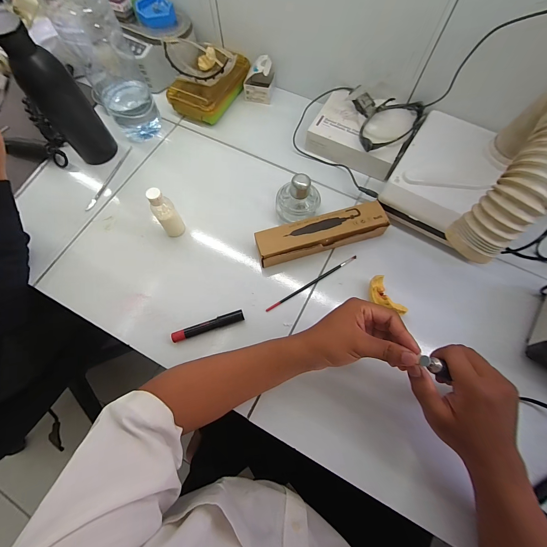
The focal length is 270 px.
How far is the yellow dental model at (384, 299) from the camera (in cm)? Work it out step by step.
Edge pixels: (374, 276), (402, 315)
Actual span parallel to the image plane ~ 7.2 cm
Span in pixels = sqrt((402 - 374)**2 + (315 - 276)**2) = 48 px
Distance = focal length * actual span / span in pixels = 270 * 7.2 / 48 = 40.5 cm
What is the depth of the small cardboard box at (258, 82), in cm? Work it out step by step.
Edge pixels: (263, 54), (255, 102)
Actual span parallel to the image plane ~ 10.1 cm
Span in pixels = sqrt((263 - 255)**2 + (102 - 54)**2) = 49 px
Distance = focal length * actual span / span in pixels = 270 * 10.1 / 49 = 55.7 cm
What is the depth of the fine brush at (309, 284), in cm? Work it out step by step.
Edge pixels: (265, 312), (356, 256)
Actual span parallel to the image plane ~ 17.2 cm
Span in pixels = sqrt((356 - 265)**2 + (312 - 256)**2) = 107 px
Distance = focal length * actual span / span in pixels = 270 * 17.2 / 107 = 43.4 cm
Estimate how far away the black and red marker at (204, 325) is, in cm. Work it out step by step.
Edge pixels: (171, 338), (243, 314)
Actual span parallel to the image plane ~ 11.5 cm
Span in pixels = sqrt((243 - 171)**2 + (338 - 314)**2) = 76 px
Distance = focal length * actual span / span in pixels = 270 * 11.5 / 76 = 40.9 cm
